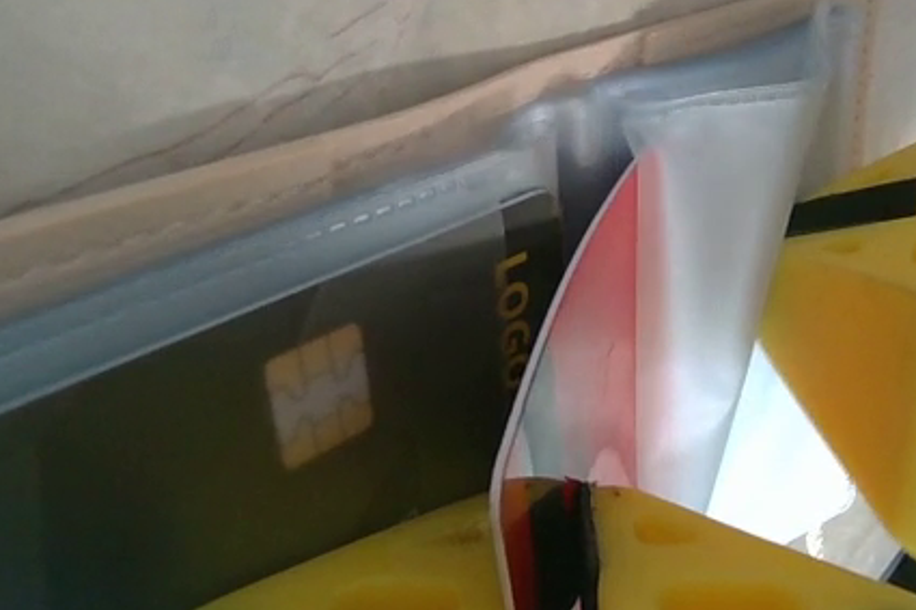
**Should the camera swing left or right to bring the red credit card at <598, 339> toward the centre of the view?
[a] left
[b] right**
[b] right

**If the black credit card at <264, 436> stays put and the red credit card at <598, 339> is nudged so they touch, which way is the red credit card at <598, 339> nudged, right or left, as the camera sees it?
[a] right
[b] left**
[b] left

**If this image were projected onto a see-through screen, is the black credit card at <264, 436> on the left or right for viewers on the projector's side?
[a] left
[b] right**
[a] left

